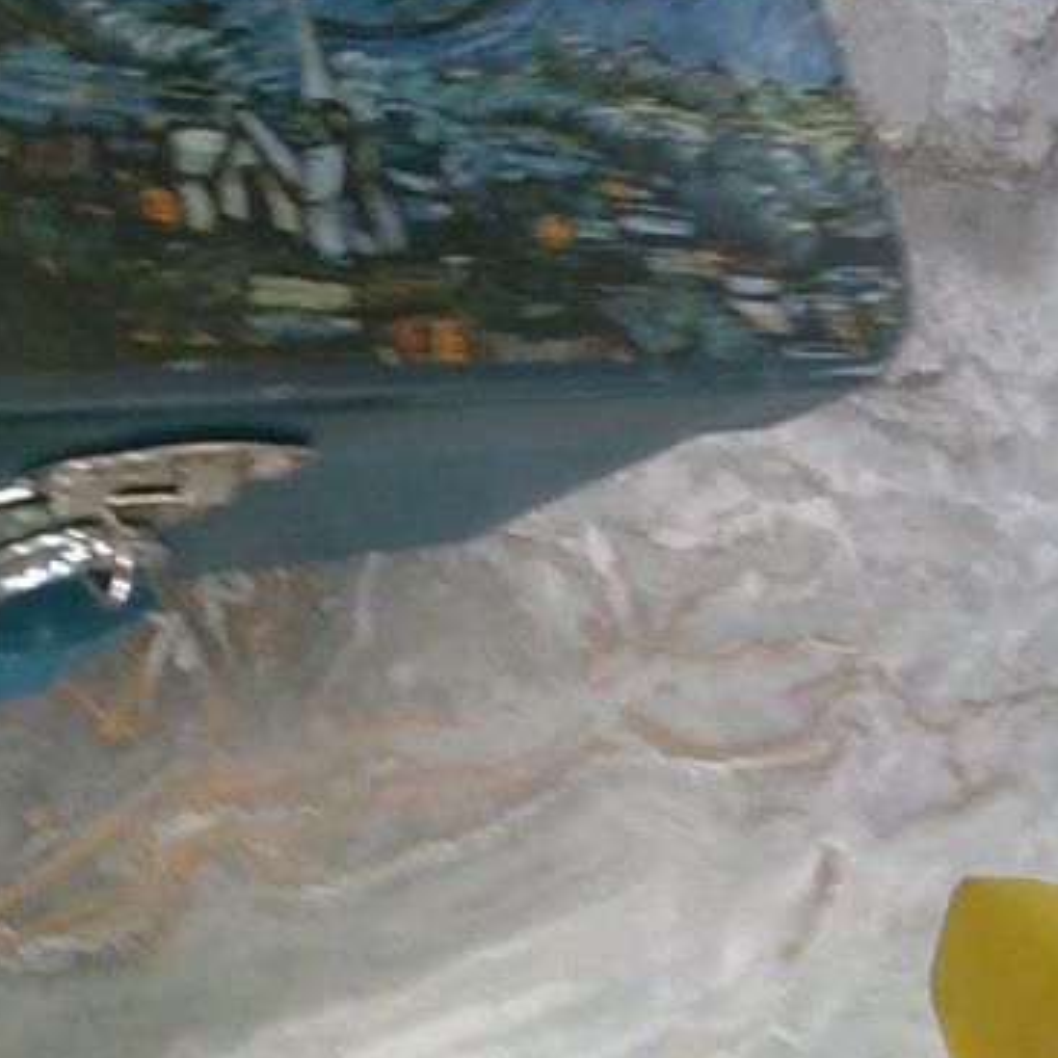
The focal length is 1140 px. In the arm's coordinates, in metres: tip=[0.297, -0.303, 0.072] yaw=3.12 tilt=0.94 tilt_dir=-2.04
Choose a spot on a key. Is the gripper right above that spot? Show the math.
Key: pixel (44, 559)
Where the gripper would land: (150, 946)
Offset right in the picture ≈ -0.029 m
Offset up in the picture ≈ 0.030 m
Picture right, in the arm's axes = (cos(yaw), sin(yaw)) = (cos(3.12), sin(3.12)) = (-1.000, 0.022)
Picture up, in the arm's axes = (-sin(yaw), cos(yaw)) = (-0.022, -1.000)
Move = offset right × picture right + offset up × picture up = -0.029 × (-1.000, 0.022) + 0.030 × (-0.022, -1.000) = (0.028, -0.031) m
Target = tip + move = (0.297, -0.303) + (0.028, -0.031) = (0.325, -0.334) m
Length of the move = √(0.028² + (-0.031)²) = 0.042 m
Lined up (within 0.02 m)? 0.042 ≥ 0.02, so no
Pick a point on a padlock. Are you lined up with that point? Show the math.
Padlock: pixel (4, 631)
Where the gripper would land: (150, 946)
Offset right in the picture ≈ -0.028 m
Offset up in the picture ≈ 0.028 m
Picture right, in the arm's axes = (cos(yaw), sin(yaw)) = (cos(3.12), sin(3.12)) = (-1.000, 0.022)
Picture up, in the arm's axes = (-sin(yaw), cos(yaw)) = (-0.022, -1.000)
Move = offset right × picture right + offset up × picture up = -0.028 × (-1.000, 0.022) + 0.028 × (-0.022, -1.000) = (0.027, -0.029) m
Target = tip + move = (0.297, -0.303) + (0.027, -0.029) = (0.324, -0.332) m
Length of the move = √(0.027² + (-0.029)²) = 0.040 m
Lined up (within 0.02 m)? 0.040 ≥ 0.02, so no
